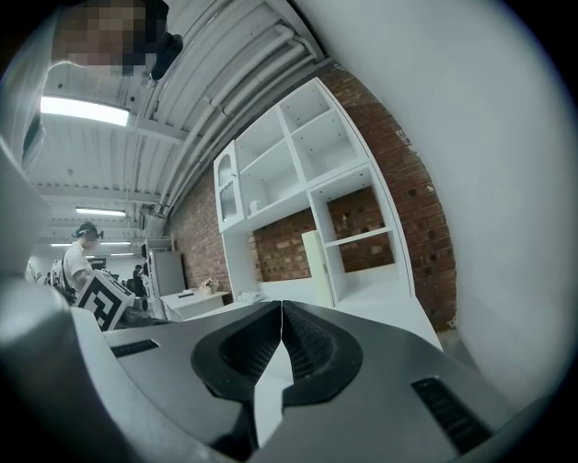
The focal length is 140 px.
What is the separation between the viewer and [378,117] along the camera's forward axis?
638 millimetres

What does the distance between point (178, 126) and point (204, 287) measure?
2065mm

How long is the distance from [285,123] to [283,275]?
0.988 m

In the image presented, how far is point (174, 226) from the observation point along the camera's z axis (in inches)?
101.01

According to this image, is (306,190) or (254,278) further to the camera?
(254,278)

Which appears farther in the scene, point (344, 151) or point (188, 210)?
point (188, 210)

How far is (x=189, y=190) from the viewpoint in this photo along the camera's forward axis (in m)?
2.089

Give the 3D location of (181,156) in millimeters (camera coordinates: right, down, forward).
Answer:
(-1358, -960, 1368)

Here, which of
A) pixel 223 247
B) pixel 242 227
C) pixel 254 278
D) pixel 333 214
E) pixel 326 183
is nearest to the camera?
pixel 326 183

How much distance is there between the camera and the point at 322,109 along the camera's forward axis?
2.463 feet

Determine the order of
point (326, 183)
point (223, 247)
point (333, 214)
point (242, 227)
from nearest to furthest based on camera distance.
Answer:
point (326, 183) < point (333, 214) < point (242, 227) < point (223, 247)

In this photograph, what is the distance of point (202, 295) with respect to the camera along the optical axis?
1.310 metres

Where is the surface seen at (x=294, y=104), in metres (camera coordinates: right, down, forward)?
(0.040, -0.800, 0.692)

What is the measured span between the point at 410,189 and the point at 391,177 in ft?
0.390

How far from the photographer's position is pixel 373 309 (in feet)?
1.245

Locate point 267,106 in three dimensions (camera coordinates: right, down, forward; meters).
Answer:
(-0.221, -1.297, 1.138)

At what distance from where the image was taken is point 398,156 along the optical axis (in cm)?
60.3

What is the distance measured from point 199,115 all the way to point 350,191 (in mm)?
1994

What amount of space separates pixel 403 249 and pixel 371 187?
443 millimetres

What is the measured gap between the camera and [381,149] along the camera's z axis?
65.2cm

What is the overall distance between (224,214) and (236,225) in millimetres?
147

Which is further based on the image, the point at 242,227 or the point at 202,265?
the point at 202,265

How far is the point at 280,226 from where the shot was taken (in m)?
1.025
